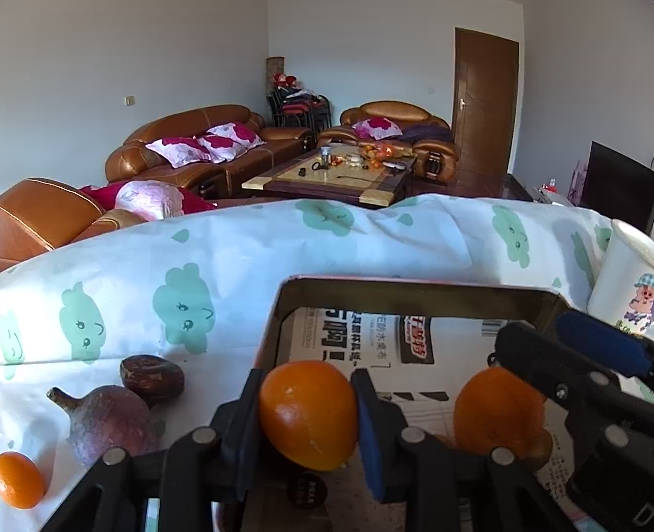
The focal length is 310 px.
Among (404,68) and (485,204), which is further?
(404,68)

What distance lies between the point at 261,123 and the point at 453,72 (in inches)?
104.29

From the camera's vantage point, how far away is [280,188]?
58.70 inches

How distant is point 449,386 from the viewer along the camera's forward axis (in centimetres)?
16.4

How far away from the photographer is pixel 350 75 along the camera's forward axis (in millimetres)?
3638

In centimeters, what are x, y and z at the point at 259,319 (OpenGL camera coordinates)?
(-4.6, -3.5, -19.9)

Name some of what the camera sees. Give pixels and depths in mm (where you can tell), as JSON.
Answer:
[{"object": "purple fig-shaped fruit", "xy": [111, 429], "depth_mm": 95}, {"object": "small mandarin", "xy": [17, 480]}, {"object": "white cloth", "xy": [228, 270], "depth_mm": 198}]

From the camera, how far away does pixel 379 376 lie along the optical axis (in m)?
0.172

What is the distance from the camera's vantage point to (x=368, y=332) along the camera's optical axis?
0.639ft

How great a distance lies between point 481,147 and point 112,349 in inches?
179.82

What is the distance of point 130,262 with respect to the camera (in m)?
0.188

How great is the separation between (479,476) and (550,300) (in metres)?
0.173

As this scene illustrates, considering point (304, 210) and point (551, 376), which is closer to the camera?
point (551, 376)

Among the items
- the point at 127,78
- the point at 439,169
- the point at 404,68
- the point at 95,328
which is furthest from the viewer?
the point at 404,68

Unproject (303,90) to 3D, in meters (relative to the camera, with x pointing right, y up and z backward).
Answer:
(-0.270, 2.375, -3.605)

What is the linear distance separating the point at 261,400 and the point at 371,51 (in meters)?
4.516

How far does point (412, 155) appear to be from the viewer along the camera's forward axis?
7.567 feet

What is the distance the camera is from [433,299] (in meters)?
0.187
